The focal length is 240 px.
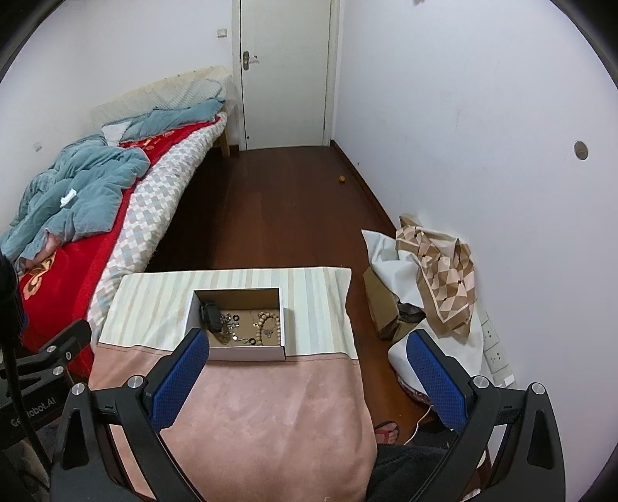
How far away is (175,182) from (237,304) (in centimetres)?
72.7

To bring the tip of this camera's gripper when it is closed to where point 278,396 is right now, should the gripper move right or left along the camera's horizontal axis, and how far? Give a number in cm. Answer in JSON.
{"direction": "left", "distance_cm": 5.0}

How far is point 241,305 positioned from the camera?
47.2 centimetres

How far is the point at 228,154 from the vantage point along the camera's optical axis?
6.850 ft

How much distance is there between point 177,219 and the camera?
1.401m

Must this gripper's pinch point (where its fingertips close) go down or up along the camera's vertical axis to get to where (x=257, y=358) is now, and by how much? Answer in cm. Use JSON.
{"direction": "down", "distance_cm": 13.7}

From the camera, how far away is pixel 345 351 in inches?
17.19

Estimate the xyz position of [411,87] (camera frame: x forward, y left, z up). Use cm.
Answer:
(81.0, -48.7, 81.7)

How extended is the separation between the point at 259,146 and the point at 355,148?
103.5cm

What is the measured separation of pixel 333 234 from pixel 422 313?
0.711 metres

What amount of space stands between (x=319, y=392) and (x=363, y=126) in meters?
1.659

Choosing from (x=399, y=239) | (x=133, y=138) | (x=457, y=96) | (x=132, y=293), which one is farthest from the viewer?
(x=133, y=138)

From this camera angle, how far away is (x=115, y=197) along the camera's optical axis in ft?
2.055

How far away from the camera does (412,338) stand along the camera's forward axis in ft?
0.337

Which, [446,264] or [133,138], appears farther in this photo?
[133,138]

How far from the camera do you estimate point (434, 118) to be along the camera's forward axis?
73.5 centimetres

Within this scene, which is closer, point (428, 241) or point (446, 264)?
point (446, 264)

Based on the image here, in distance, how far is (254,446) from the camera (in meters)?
0.300

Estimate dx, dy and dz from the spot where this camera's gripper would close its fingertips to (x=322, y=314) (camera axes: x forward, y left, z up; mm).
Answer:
(355, -32, -71)

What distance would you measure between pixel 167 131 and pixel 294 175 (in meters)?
1.097

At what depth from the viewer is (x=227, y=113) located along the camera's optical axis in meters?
1.714

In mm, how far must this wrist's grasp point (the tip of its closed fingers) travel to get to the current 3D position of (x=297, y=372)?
316

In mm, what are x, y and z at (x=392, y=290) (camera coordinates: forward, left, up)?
(819, -308, -101)

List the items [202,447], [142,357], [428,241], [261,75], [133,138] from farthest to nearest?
1. [261,75]
2. [133,138]
3. [428,241]
4. [142,357]
5. [202,447]

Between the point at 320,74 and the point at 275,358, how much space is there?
91.34 inches

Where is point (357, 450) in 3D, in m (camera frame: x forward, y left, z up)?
(0.302, -0.085, -0.316)

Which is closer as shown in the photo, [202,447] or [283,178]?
[202,447]
